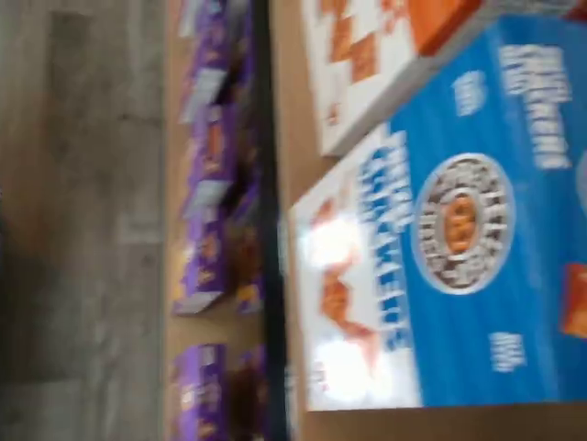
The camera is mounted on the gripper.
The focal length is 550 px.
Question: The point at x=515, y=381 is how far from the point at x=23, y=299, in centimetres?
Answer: 97.2 centimetres

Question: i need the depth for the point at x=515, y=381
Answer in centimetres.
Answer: 19.0 centimetres

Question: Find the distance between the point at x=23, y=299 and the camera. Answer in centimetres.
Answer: 98.0 centimetres

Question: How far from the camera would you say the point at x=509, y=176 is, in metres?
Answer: 0.203 metres

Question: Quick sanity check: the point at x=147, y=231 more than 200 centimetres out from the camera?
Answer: nope

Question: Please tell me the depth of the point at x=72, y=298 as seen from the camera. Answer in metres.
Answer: 1.010 metres

